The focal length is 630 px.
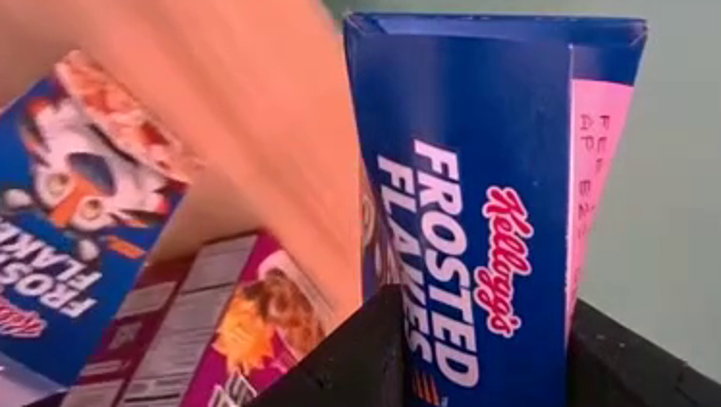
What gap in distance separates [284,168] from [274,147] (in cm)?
1.3

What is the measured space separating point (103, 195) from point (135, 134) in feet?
0.117

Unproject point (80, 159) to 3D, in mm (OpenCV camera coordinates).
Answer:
(-107, -17, 249)

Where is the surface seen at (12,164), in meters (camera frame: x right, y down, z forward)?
(-0.121, -0.013, 0.228)

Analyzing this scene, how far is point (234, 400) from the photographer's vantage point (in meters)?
0.276

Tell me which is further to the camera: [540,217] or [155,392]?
[155,392]

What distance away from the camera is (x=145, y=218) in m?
0.262

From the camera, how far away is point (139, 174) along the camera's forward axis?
0.268m

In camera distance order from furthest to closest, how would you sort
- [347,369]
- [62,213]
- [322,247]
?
[322,247] > [62,213] > [347,369]

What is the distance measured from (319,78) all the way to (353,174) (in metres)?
0.051

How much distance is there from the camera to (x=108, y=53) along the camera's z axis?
0.265m

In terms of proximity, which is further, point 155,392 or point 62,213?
point 155,392

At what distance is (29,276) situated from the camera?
21.9 cm

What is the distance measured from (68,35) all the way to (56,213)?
0.256 ft

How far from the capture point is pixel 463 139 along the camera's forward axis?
0.250 ft

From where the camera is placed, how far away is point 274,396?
0.067m

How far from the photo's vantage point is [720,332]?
14.21 inches
